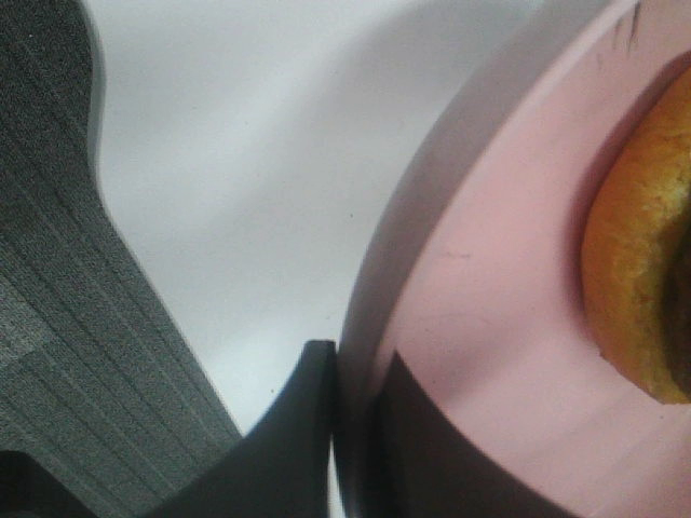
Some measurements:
Prompt: Guess how far pixel 243,410 is from the lens. [cm] Digits only.
Response: 25.1

Prompt: Pixel 342,83 is how far from pixel 456,344, in cm? Digits only.
Response: 12.1

Prompt: Taking 33 cm as the threshold, is pixel 11,22 beyond it from the camera?
Response: yes

Prompt: Is it more than 5 cm from the camera to pixel 456,344?
Response: yes

Prompt: What is the distance between the camera and pixel 9,67, in cm? Digits only.
Response: 77.7

Prompt: does pixel 77,182 exceed 210 cm in distance from the camera
Response: no

